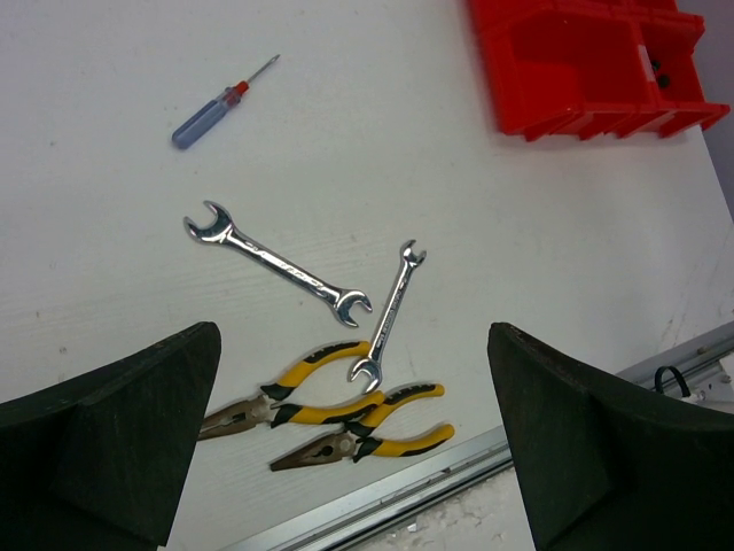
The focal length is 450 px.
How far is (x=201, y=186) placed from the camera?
0.37m

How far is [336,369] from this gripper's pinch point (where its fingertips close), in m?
0.24

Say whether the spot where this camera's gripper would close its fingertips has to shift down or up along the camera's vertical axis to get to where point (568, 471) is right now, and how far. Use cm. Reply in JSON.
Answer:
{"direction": "down", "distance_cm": 2.2}

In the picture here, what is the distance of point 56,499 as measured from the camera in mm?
74

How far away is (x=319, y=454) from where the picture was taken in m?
0.35

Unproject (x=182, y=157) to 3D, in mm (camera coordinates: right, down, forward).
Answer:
(-154, -101, 365)

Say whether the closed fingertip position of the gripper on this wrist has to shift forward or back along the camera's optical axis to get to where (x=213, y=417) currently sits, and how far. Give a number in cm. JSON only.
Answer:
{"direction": "forward", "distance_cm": 18.3}

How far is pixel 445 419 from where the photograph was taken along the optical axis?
1.353ft

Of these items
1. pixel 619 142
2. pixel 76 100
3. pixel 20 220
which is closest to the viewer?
pixel 20 220

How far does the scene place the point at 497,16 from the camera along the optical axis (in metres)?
0.48

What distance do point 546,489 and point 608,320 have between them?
47.4 centimetres

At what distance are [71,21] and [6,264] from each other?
0.658 ft

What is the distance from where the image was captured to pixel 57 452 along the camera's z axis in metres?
0.07

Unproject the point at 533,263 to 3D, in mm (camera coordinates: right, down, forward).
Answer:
(178, -20, 487)

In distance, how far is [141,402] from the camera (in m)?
0.10

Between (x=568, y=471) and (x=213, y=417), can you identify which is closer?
(x=568, y=471)

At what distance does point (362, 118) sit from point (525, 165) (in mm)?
199

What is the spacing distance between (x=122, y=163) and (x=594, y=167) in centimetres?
51.8

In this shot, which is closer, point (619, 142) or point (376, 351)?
point (376, 351)

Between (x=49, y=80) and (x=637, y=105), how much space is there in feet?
1.82

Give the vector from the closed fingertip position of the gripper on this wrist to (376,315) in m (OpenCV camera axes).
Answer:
(0.012, 0.014, 0.256)

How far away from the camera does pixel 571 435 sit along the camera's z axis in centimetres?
8.9

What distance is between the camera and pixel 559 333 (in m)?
0.48

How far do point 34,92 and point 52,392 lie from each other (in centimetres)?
34.9

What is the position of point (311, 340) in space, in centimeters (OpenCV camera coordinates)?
(-5.0, 4.9, 37.8)

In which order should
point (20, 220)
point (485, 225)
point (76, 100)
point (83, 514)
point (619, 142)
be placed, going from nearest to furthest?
point (83, 514) < point (20, 220) < point (76, 100) < point (485, 225) < point (619, 142)

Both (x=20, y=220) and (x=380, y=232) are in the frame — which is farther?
(x=380, y=232)
